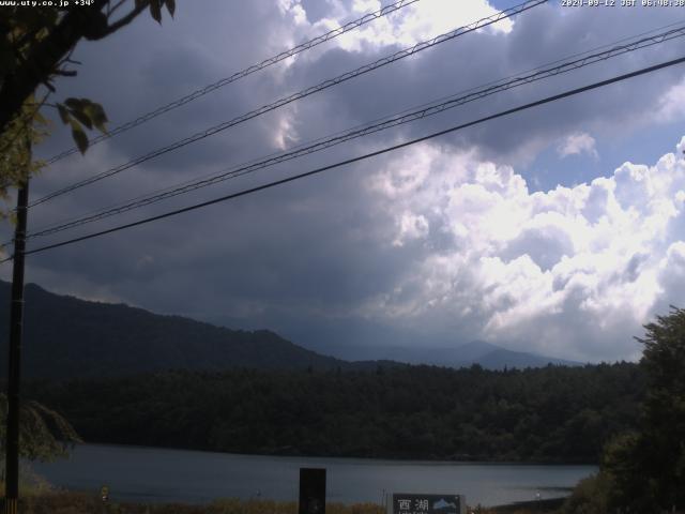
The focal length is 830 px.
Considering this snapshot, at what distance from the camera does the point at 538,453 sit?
5872cm

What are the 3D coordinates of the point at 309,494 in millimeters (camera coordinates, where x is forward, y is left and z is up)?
(13609, 536, -3892)

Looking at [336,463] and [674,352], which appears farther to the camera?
[336,463]

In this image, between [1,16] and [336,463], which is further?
[336,463]

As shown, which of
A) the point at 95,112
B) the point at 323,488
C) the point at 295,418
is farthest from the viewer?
the point at 295,418

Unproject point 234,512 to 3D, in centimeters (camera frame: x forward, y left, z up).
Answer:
(2056, 267, -633)

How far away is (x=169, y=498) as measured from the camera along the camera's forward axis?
113ft

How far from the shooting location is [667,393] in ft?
70.1

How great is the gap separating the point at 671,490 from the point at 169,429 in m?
61.8

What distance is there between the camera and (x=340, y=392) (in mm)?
78438

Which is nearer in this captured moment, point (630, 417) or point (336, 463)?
point (630, 417)

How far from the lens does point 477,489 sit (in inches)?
1551

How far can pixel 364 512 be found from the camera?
21.0m

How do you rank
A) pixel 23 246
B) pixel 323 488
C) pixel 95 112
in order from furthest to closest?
1. pixel 23 246
2. pixel 323 488
3. pixel 95 112

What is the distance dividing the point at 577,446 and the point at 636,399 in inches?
335

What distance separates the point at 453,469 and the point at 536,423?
8.26 metres

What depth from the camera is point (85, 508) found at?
21.3 m

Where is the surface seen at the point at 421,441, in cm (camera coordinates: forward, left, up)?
(6925, -657, -1542)

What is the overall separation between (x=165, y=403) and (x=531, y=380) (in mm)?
33292

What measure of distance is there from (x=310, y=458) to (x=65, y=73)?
65.3 meters

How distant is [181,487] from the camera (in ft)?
135

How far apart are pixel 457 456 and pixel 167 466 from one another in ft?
74.7

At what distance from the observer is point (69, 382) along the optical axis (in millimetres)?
78188
